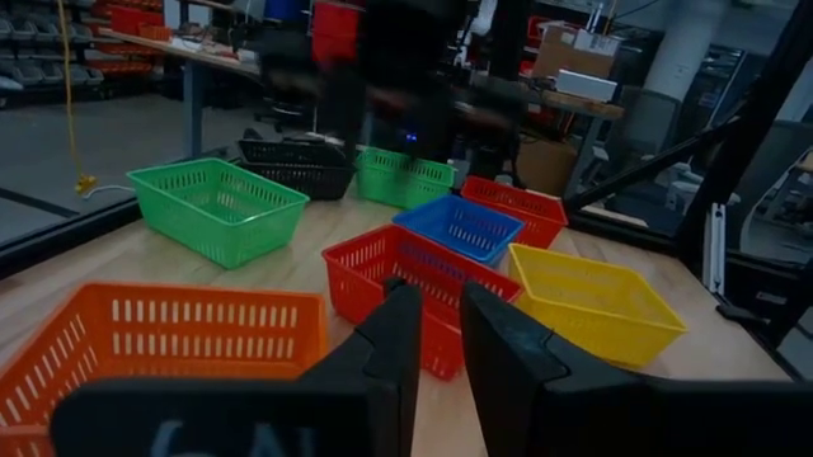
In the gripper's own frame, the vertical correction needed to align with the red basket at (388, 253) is 11.4 cm down.
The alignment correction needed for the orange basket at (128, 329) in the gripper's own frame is 20.0 cm to the left and 10.0 cm down.
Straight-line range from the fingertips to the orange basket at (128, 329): 26.4 cm.
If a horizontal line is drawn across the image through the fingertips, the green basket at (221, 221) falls above it.
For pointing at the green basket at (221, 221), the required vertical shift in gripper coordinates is down.
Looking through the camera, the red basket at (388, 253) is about 43.8 cm away.
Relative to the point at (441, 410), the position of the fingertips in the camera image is higher.
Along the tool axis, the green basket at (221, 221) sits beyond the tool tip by 27.0 cm.
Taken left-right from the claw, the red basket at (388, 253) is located 3.4 cm to the left.
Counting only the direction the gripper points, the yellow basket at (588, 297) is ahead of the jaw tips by 32.7 cm.
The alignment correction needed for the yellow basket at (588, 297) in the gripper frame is 19.8 cm to the right and 17.8 cm down.
